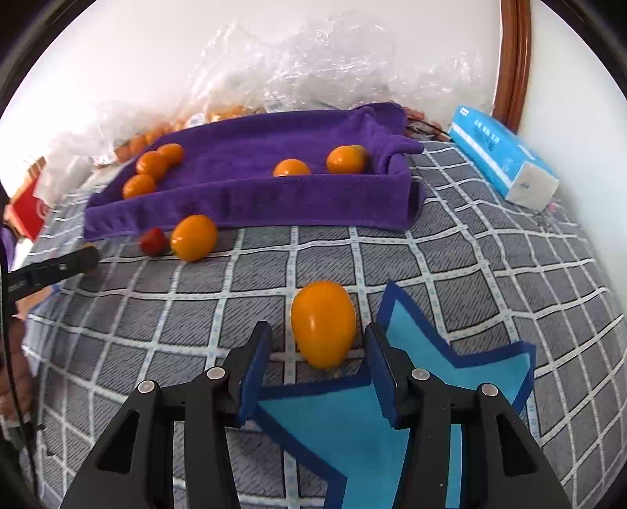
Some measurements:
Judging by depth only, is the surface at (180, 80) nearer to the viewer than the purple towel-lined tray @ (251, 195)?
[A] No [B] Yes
[A] No
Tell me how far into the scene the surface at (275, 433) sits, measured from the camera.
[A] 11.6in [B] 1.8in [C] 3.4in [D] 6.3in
[C] 3.4in
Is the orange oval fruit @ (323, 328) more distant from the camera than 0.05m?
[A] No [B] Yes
[B] Yes
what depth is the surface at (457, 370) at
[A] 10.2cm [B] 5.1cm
[A] 10.2cm
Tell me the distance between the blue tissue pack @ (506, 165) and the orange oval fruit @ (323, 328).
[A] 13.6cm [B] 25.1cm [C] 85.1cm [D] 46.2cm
[B] 25.1cm
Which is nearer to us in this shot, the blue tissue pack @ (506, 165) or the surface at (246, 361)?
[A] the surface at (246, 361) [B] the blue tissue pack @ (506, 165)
[A] the surface at (246, 361)
